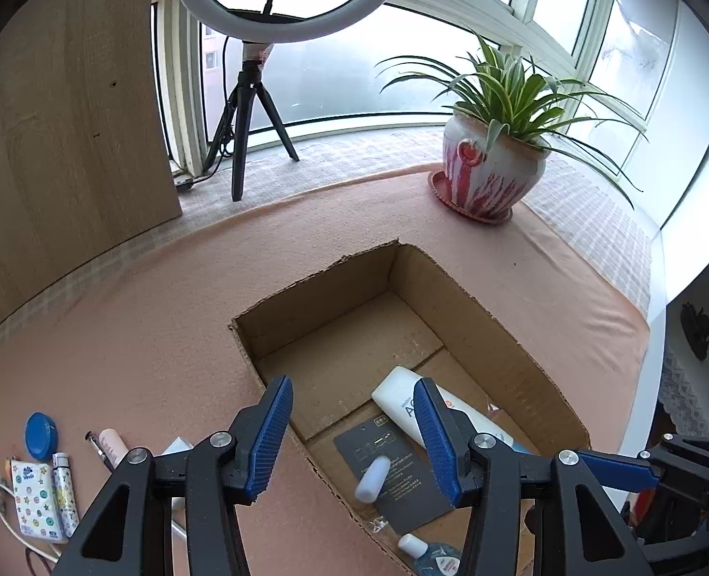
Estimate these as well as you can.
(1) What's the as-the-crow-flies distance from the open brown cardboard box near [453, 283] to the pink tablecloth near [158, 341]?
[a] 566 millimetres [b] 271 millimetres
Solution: b
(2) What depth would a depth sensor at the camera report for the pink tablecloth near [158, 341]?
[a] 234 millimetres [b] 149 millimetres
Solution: a
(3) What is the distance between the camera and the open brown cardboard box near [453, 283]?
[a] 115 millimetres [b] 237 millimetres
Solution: b
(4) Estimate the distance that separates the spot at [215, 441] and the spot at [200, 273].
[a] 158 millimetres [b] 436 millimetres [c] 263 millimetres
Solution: c
